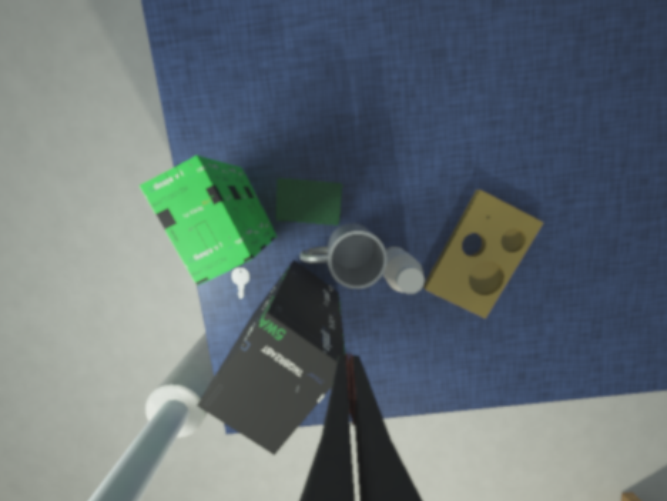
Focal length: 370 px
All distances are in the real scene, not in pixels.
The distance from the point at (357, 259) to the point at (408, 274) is 12.1 cm.
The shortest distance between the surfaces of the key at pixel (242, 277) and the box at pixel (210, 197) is 1.8 cm.
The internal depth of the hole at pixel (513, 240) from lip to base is 1.1 cm.
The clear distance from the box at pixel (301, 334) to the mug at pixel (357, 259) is 1.9 cm.
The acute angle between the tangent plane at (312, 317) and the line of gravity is 0°.
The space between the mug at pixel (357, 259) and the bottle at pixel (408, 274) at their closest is 0.8 cm.
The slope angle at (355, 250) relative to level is 0°.
